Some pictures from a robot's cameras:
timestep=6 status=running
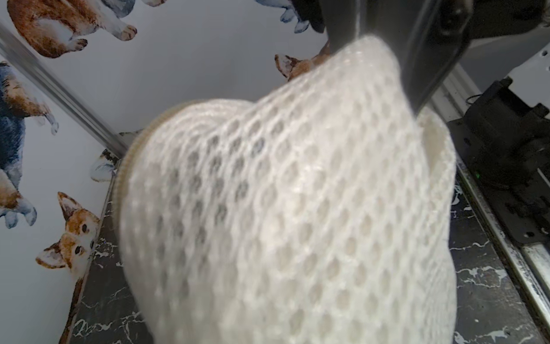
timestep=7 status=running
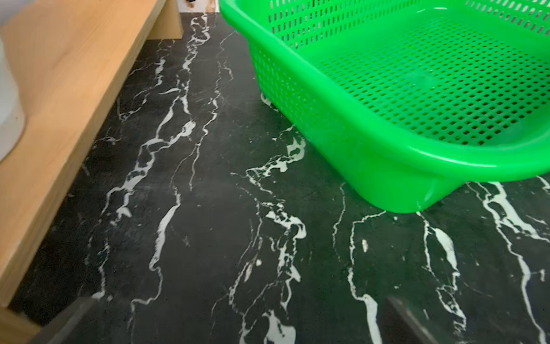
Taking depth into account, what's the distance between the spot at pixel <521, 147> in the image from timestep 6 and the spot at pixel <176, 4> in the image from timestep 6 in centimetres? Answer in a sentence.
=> I get 56.9 centimeters.
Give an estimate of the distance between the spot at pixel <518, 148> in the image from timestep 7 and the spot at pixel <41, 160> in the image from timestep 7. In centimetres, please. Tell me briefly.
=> 23.1 centimeters
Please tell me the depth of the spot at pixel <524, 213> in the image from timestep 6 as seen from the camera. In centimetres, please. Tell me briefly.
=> Roughly 44.0 centimeters.
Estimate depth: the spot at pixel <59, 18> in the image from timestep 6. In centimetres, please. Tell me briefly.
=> Close to 51.2 centimeters.
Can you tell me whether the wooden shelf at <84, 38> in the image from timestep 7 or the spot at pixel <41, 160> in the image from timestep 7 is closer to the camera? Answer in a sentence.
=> That would be the spot at pixel <41, 160> in the image from timestep 7.
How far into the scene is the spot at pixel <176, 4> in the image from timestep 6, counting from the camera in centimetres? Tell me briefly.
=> About 52.4 centimeters.
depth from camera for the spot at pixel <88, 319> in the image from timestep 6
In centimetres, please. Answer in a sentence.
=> The spot at pixel <88, 319> in the image from timestep 6 sits about 54.9 centimeters away.
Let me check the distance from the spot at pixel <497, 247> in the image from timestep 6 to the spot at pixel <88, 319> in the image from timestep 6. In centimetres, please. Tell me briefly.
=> Roughly 68.4 centimeters.
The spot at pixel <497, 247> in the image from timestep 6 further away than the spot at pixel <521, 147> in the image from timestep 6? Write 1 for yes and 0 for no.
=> 1
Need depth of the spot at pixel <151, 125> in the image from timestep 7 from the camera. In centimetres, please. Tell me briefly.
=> 27.5 centimeters or so.
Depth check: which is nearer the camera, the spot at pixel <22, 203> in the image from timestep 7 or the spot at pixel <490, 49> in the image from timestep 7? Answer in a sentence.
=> The spot at pixel <22, 203> in the image from timestep 7 is nearer.
